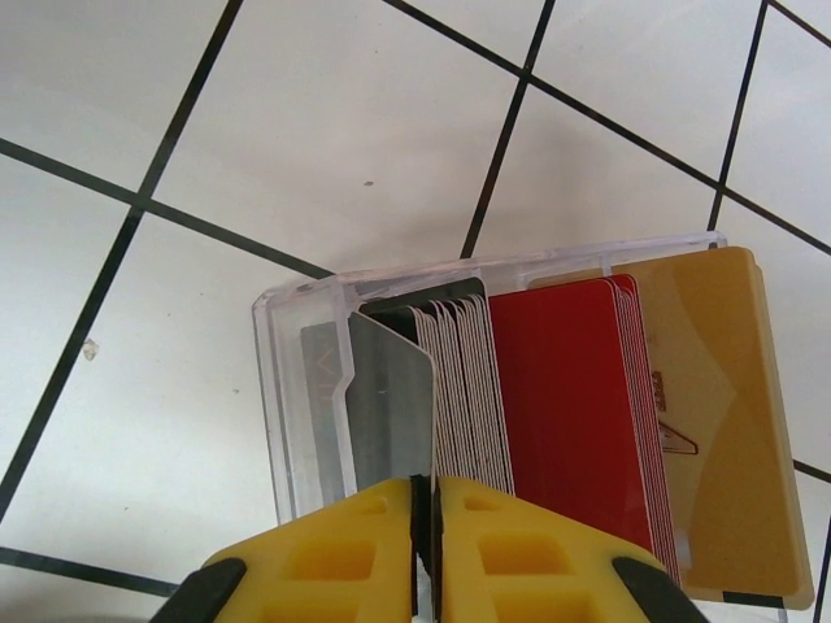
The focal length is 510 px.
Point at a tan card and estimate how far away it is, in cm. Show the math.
Position in the image: (708, 415)
Opposite edges: (684, 254), (749, 593)
Span in pixels = √((749 - 684)² + (593 - 254)²) = 345 px
Actual span ≈ 8.5 cm
Depth = focal length × actual span / span in pixels = 510 × 8.5 / 345 = 12.6 cm
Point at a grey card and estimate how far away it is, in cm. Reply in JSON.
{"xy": [390, 396], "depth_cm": 11.1}
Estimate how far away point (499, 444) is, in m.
0.115
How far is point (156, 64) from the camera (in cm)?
15.2
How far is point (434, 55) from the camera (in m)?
0.181
